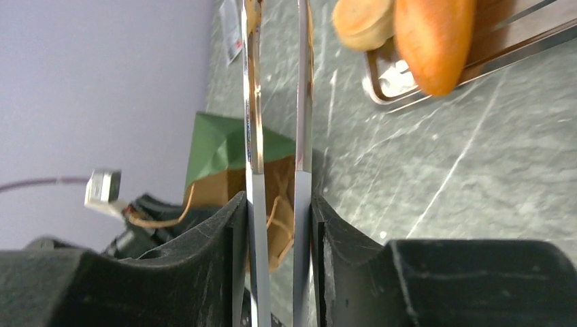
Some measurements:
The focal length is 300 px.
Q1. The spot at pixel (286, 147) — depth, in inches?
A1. 18.5 in

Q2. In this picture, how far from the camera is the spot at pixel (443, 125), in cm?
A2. 30.6 cm

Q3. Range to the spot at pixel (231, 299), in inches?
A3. 4.0 in

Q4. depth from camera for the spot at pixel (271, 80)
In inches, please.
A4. 22.3 in

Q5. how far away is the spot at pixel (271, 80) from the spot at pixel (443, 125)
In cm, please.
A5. 34.9 cm

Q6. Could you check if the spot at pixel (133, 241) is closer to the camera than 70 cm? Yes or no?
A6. yes

